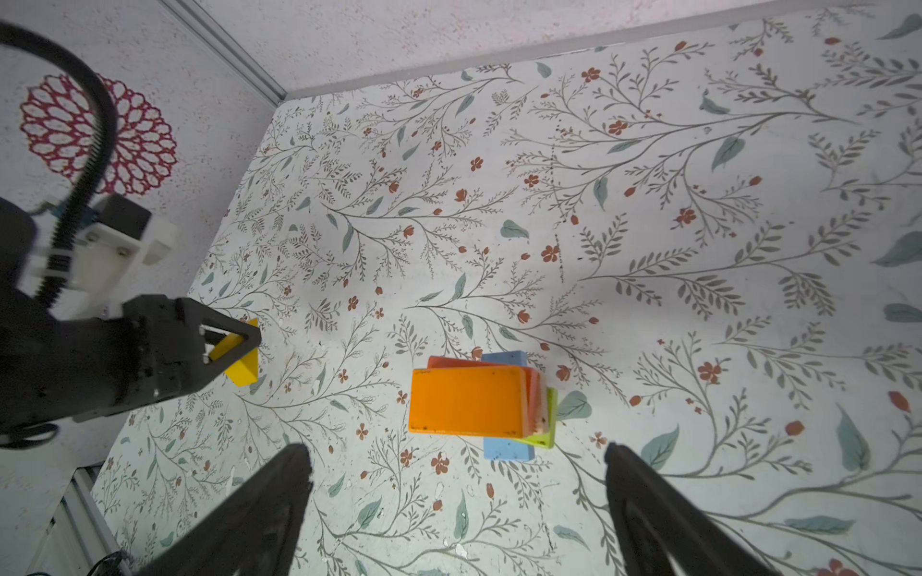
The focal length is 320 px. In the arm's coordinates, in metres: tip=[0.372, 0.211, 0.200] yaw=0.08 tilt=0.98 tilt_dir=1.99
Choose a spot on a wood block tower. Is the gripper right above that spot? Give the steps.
Wood block tower: at (474, 399)
Spot straight below the gripper: (563, 447)
Error right in the image ≈ -0.014 m
Error up in the image ≈ 0.022 m
Image right, in the arm's axes = (cos(yaw), sin(yaw)) = (cos(0.08), sin(0.08)) = (0.997, 0.080)
Image up, in the arm's axes = (-sin(yaw), cos(yaw)) = (-0.080, 0.997)
Move = error right * image right + error up * image up = -0.014 * (0.997, 0.080) + 0.022 * (-0.080, 0.997) = (-0.016, 0.021) m
Goal = tip + move = (0.372, 0.211) + (-0.016, 0.021) = (0.356, 0.232) m
Length of the move = sqrt((-0.016)^2 + 0.021^2) = 0.026 m
Lined up (within 0.02 m)? 0.026 >= 0.02, so no
